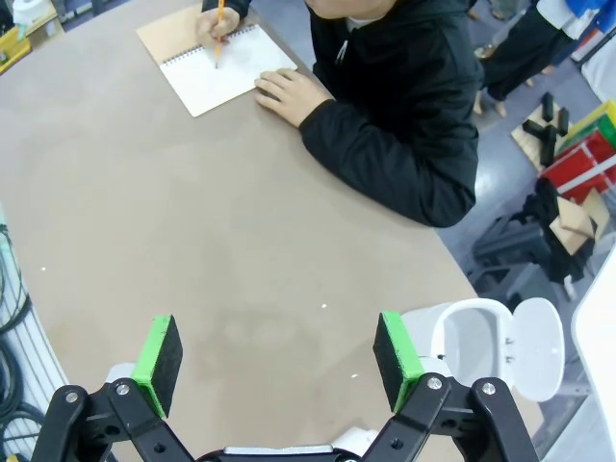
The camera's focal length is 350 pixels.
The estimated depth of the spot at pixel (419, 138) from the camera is 20.4 inches.
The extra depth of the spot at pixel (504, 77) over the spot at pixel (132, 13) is 37.7 inches.
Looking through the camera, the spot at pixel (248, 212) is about 19.6 inches away.
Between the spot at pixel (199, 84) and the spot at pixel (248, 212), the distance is 9.9 inches.
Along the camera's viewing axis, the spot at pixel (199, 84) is 21.3 inches out.
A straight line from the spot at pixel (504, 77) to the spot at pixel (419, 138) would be 59.6 inches long.
